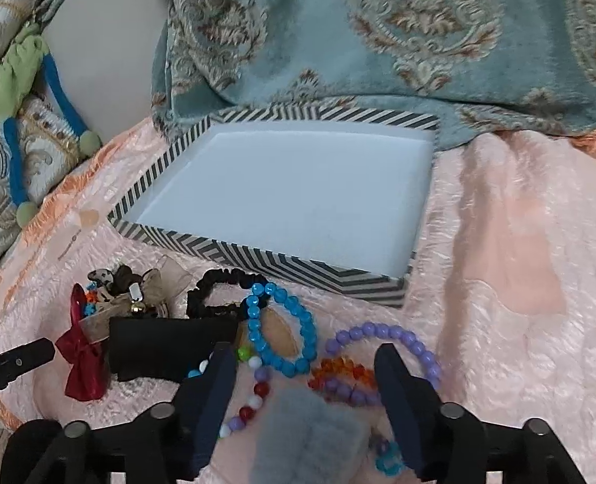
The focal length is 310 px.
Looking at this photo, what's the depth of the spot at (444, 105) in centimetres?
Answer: about 35.4cm
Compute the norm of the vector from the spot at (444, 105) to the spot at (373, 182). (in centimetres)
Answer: about 18.4cm
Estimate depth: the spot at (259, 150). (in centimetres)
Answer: about 38.5cm
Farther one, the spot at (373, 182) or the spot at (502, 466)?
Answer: the spot at (373, 182)
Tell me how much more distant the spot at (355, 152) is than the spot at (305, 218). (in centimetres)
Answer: about 5.5cm
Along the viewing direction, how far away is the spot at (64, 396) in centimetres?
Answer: about 20.1cm
